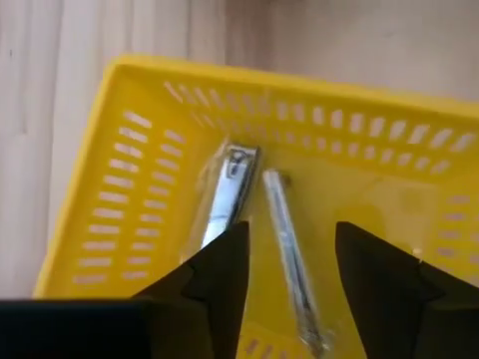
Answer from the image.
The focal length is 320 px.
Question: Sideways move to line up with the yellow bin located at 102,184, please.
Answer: 3.0 in left

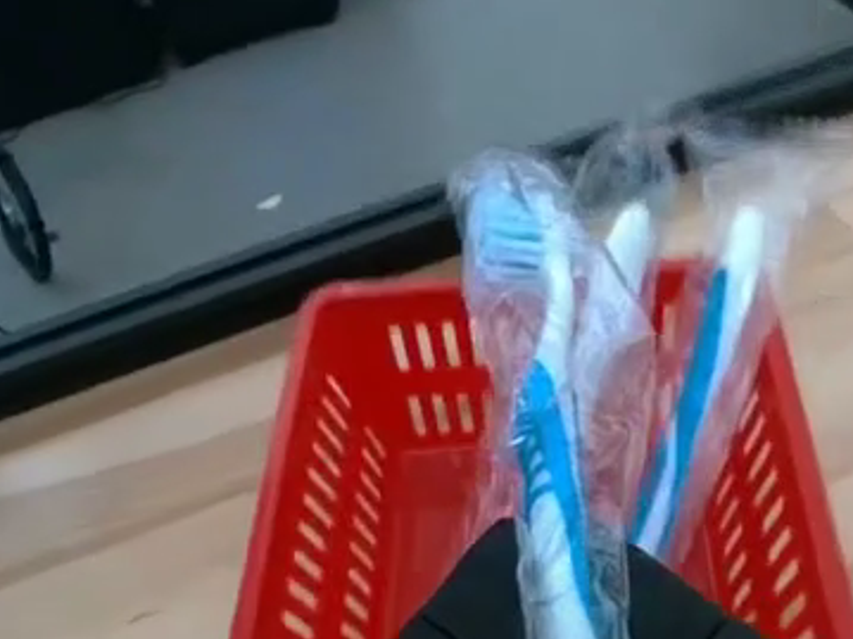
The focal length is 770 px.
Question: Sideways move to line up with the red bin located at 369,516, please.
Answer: 1.6 in left

